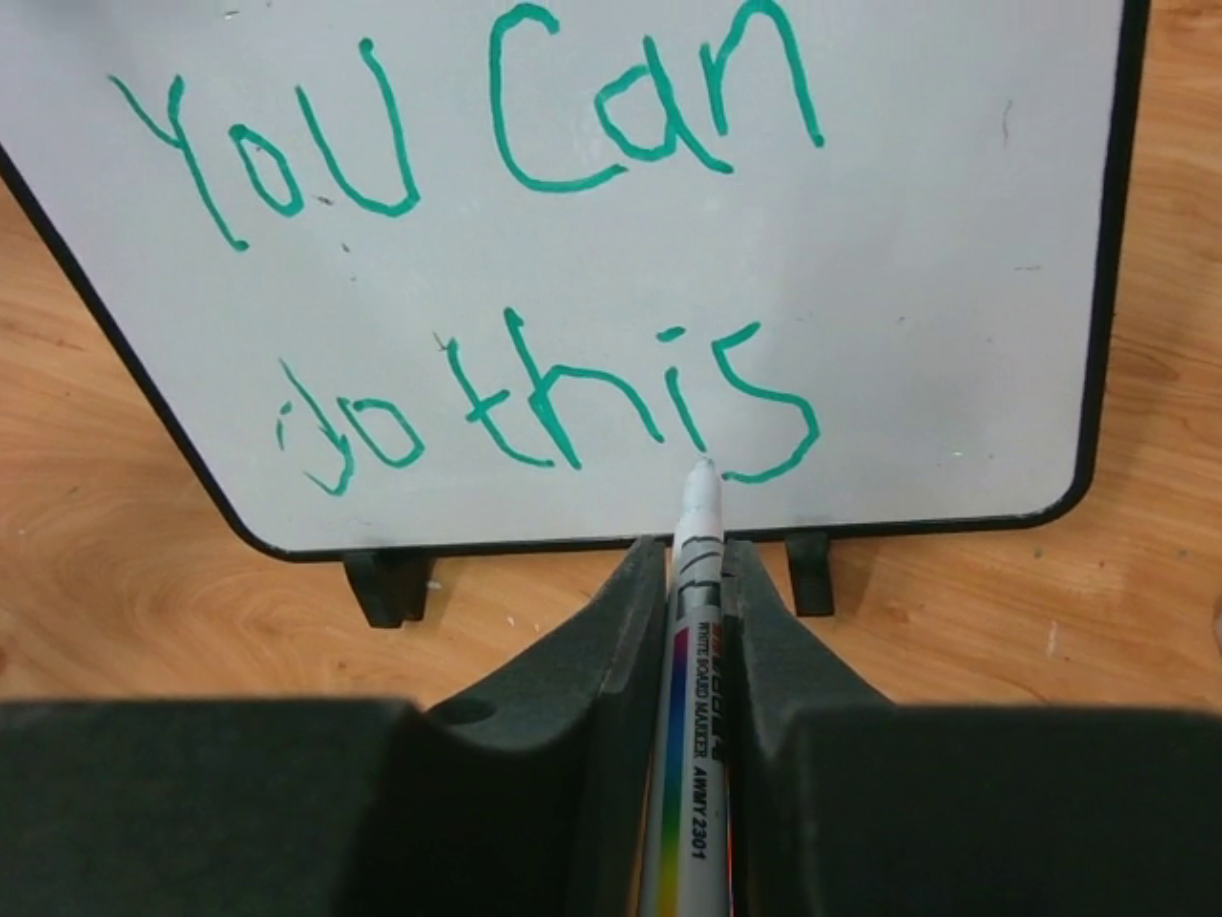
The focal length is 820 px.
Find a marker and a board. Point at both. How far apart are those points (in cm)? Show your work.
Marker: at (686, 835), depth ≈ 8.9 cm
Board: at (493, 253), depth ≈ 22.7 cm
Difference in the image plane ≈ 11.5 cm
Depth difference = 22.7 - 8.9 = 13.8 cm
Distance = sqrt(difference in the image plane^2 + depth difference^2) = sqrt(11.5^2 + 13.8^2) = 18.0 cm
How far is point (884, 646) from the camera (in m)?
0.277
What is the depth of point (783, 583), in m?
0.292
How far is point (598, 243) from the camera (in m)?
0.222
